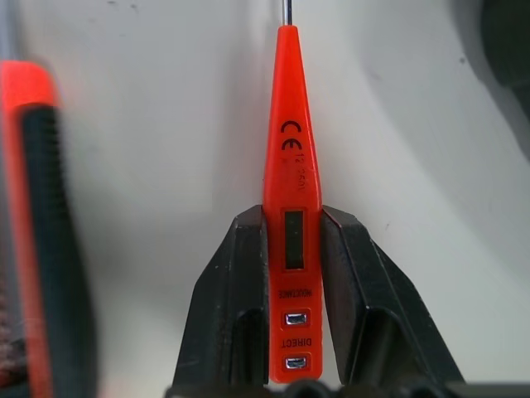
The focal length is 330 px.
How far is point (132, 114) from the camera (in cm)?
9.6
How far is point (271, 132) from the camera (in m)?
0.090
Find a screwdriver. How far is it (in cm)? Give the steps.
Pixel: (291, 182)
Edges: (263, 191), (320, 191)
Size in pixels = 320 - 263 = 57 px
Actual size ~ 1.5 cm
Depth = focal length * actual size / size in pixels = 330 * 1.5 / 57 = 8.7 cm
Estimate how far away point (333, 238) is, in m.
0.079
